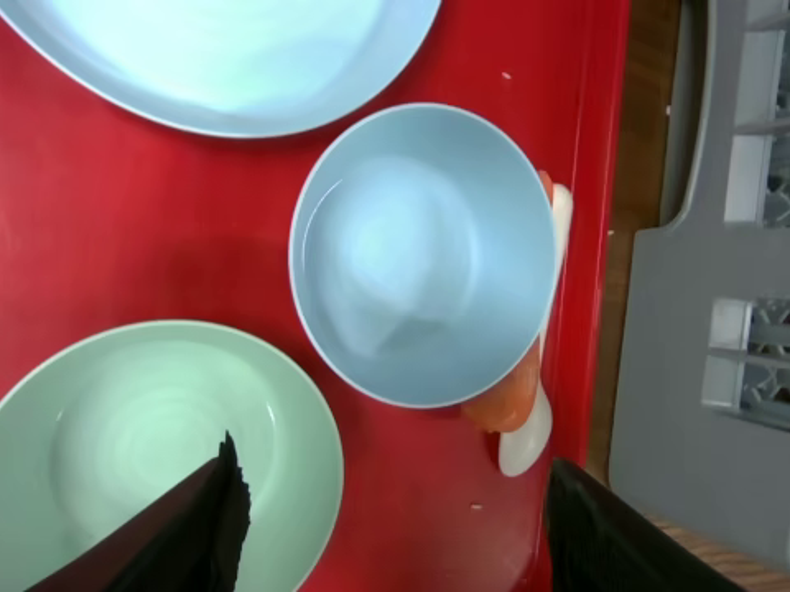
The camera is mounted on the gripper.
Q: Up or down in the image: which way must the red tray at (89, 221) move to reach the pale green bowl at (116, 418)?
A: down
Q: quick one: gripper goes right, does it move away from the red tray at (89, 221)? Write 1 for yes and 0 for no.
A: 1
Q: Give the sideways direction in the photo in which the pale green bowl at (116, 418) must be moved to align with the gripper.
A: right
